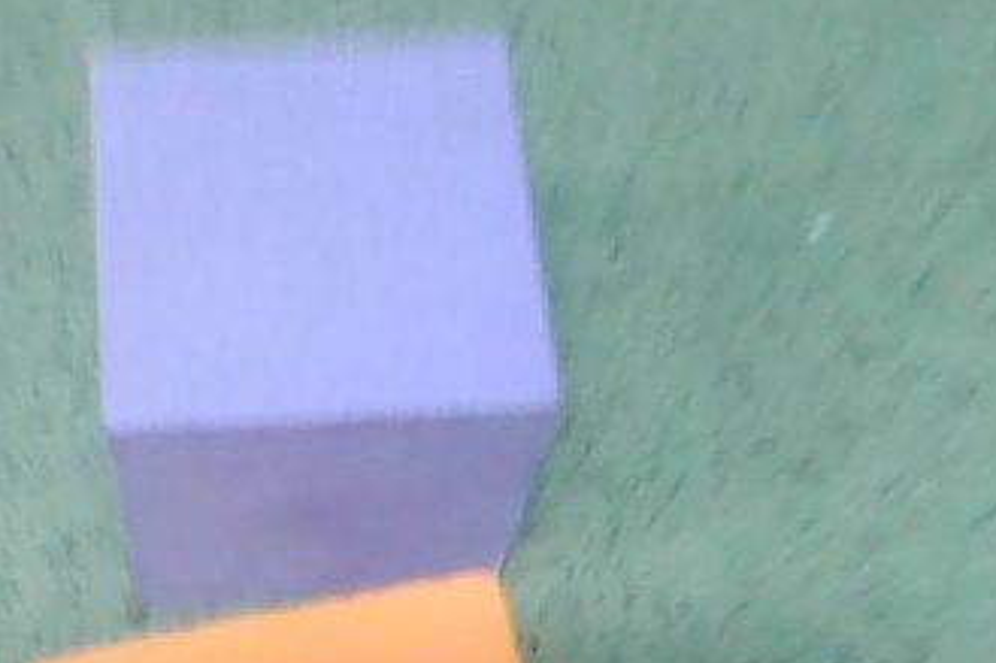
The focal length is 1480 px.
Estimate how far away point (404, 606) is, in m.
0.184
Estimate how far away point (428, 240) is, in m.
0.206
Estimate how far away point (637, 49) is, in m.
0.298
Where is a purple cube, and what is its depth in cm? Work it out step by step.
Location: (325, 319)
Edge pixels: (101, 327), (545, 310)
Size in the image = sqrt((545 - 101)**2 + (327 - 310)**2) = 444 px
True size ~ 6.0 cm
Depth = focal length * true size / size in the image = 1480 * 6.0 / 444 = 20.0 cm
